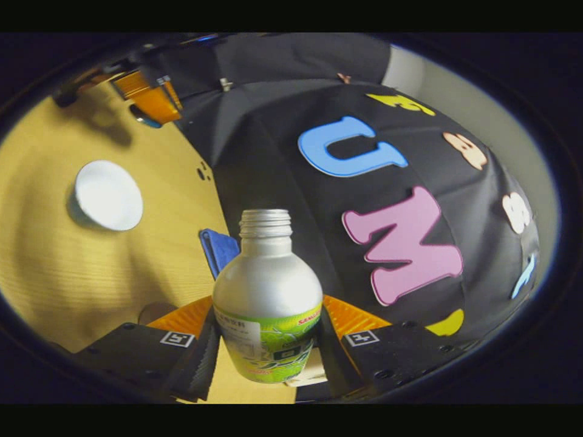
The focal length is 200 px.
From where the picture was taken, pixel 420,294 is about 15.1 inches away.
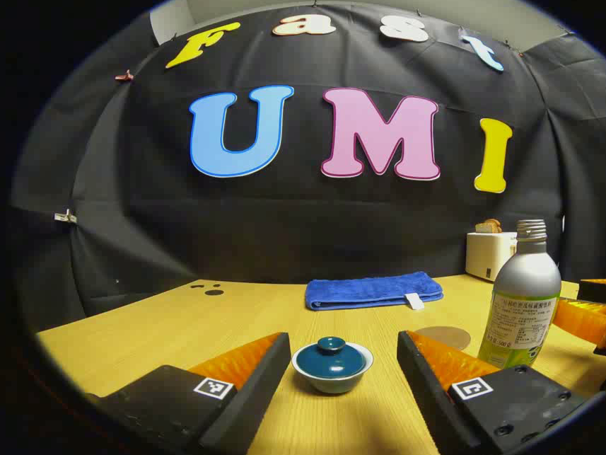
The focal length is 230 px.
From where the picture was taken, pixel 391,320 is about 14.1 inches away.
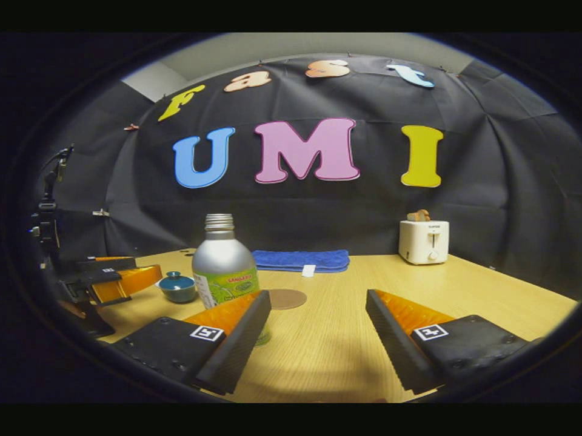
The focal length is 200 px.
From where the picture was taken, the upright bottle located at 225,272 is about 5.9 inches away.
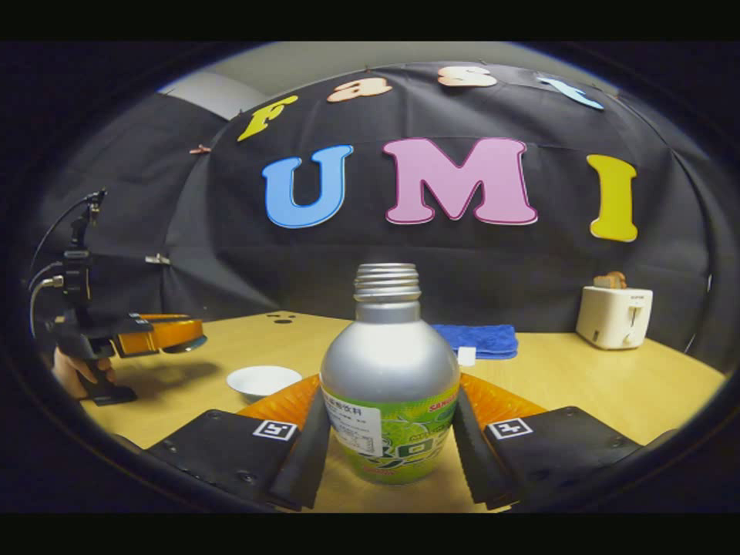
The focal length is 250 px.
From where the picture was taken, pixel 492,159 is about 17.5 inches away.
